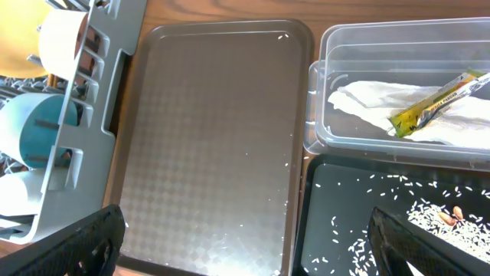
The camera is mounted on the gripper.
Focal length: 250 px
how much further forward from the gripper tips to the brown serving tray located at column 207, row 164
261 millimetres.
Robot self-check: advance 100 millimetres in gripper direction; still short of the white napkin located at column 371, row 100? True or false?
True.
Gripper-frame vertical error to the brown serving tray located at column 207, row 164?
Down by 128 millimetres.
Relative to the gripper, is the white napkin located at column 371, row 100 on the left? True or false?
False.
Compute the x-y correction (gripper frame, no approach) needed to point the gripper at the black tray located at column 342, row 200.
Right by 132 millimetres, then down by 143 millimetres.
